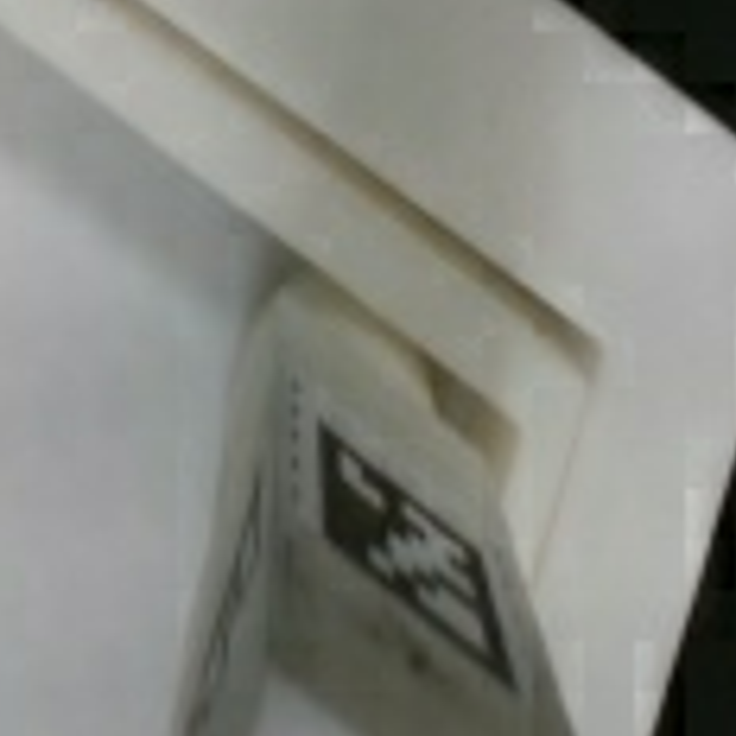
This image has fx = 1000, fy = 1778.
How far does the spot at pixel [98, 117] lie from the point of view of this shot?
14.7 centimeters

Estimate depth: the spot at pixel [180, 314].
15.2 centimeters

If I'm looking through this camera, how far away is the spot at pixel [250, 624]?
7.7 centimeters

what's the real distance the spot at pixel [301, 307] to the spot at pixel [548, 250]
3.3 centimeters

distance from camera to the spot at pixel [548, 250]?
13.0 centimeters

